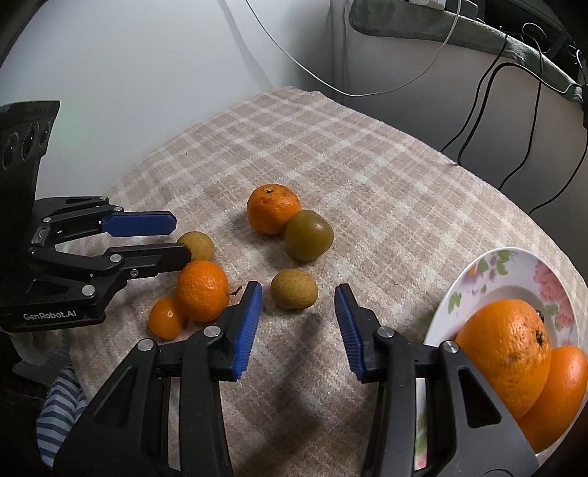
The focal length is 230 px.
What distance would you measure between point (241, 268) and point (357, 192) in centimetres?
11.5

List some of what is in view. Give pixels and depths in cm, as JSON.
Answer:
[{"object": "flowered plate", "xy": [488, 271], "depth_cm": 10.6}, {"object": "small brown fruit", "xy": [294, 294], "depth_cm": 12.3}]

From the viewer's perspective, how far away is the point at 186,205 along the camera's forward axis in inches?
7.64

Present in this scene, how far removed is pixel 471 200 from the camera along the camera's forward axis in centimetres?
17.7

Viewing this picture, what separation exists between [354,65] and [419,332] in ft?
1.578

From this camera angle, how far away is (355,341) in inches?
2.98

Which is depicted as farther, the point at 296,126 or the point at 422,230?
the point at 296,126

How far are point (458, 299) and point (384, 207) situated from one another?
0.100m

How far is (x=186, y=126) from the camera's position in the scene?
29.8cm

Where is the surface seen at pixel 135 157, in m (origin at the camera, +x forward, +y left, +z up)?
(0.266, 0.242, 0.113)

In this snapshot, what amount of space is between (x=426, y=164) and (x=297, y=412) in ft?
0.819

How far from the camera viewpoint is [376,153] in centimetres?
22.1

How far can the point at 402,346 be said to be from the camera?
6.6cm

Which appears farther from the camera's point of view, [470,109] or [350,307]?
[470,109]

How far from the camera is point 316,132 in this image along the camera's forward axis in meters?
0.253

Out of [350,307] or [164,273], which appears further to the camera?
[164,273]

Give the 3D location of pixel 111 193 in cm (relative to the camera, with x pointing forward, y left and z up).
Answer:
(22.4, 24.5, 5.1)

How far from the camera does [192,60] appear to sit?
232mm
